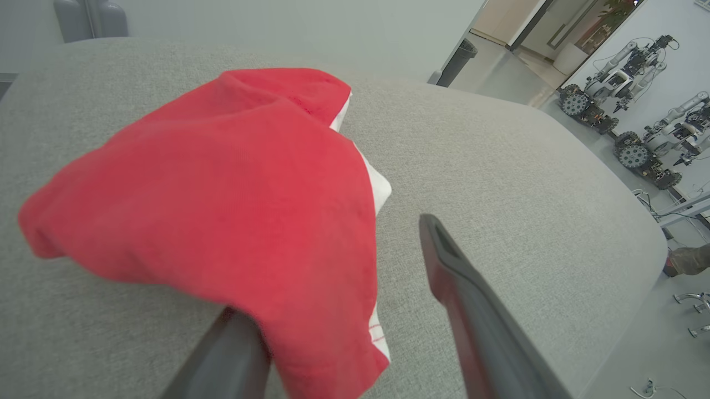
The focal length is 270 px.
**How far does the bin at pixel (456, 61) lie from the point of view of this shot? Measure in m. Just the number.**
1.097

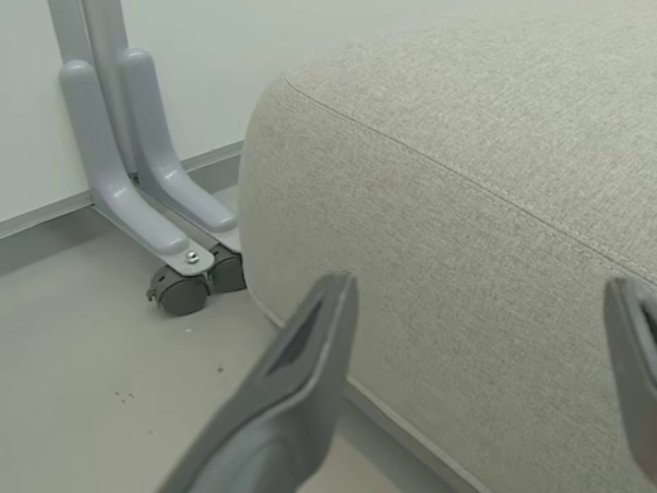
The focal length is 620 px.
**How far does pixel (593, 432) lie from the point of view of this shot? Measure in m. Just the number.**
0.332

